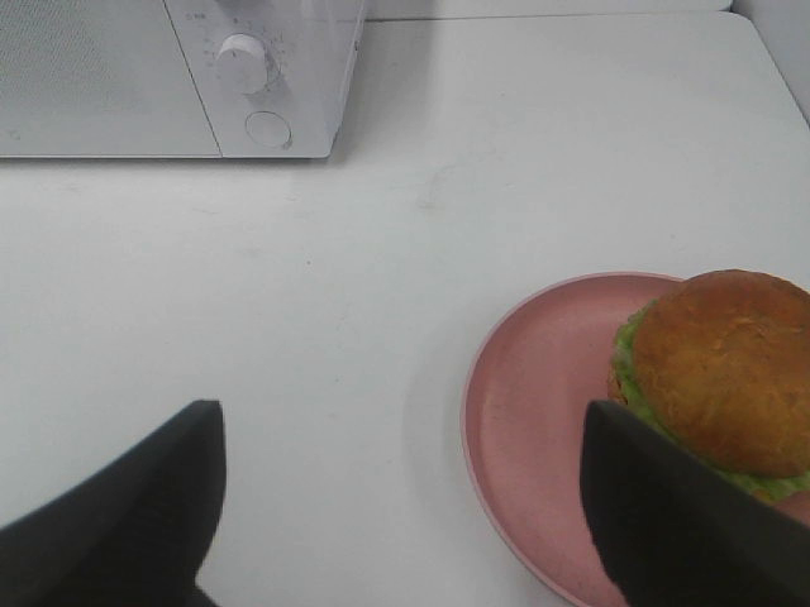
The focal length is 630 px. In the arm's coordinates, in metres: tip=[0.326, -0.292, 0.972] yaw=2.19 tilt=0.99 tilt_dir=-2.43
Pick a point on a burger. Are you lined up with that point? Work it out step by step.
Burger: pixel (720, 369)
Where the gripper would land if lowered vertically: below the picture
Error right in the picture ≈ 0.120 m
Error up in the picture ≈ 0.081 m
Picture right, in the arm's axes = (cos(yaw), sin(yaw)) = (cos(2.19), sin(2.19)) = (-0.580, 0.814)
Picture up, in the arm's axes = (-sin(yaw), cos(yaw)) = (-0.814, -0.580)
Move = error right · picture right + error up · picture up = 0.120 · (-0.580, 0.814) + 0.081 · (-0.814, -0.580) = (-0.136, 0.051) m
Target = tip + move = (0.326, -0.292) + (-0.136, 0.051) = (0.190, -0.241) m
Length of the move = √((-0.136)² + 0.051²) = 0.145 m
Lined up (within 0.02 m)? 0.145 ≥ 0.02, so no
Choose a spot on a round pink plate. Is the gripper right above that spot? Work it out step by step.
Round pink plate: pixel (538, 419)
Where the gripper would land if lowered vertically: below the picture
Error right in the picture ≈ 0.052 m
Error up in the picture ≈ 0.104 m
Picture right, in the arm's axes = (cos(yaw), sin(yaw)) = (cos(2.19), sin(2.19)) = (-0.580, 0.814)
Picture up, in the arm's axes = (-sin(yaw), cos(yaw)) = (-0.814, -0.580)
Move = error right · picture right + error up · picture up = 0.052 · (-0.580, 0.814) + 0.104 · (-0.814, -0.580) = (-0.115, -0.018) m
Target = tip + move = (0.326, -0.292) + (-0.115, -0.018) = (0.211, -0.310) m
Length of the move = √((-0.115)² + (-0.018)²) = 0.116 m
Lined up (within 0.02 m)? 0.116 ≥ 0.02, so no
